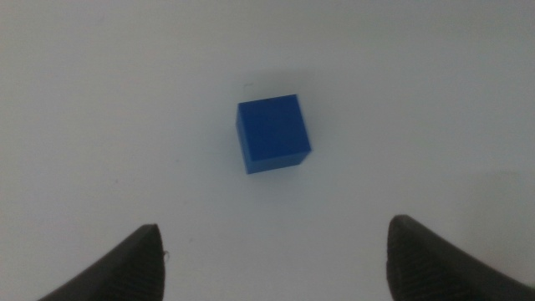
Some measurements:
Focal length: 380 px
gripper advance to level with the blue cube at (273, 133): 19.2 cm
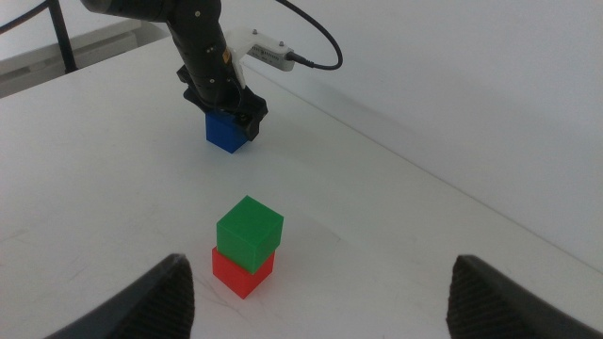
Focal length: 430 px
gripper advance to level with the green cube at (250, 231): 27.6 cm
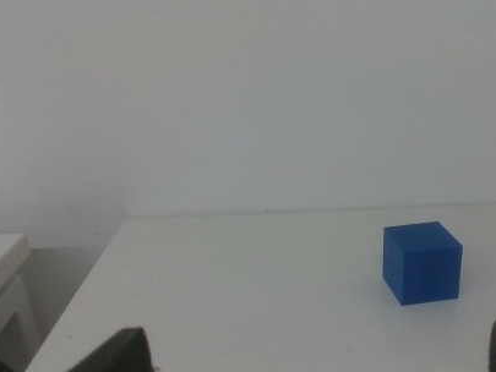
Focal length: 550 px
gripper advance to level with the blue cube at (423, 262): 30.7 cm
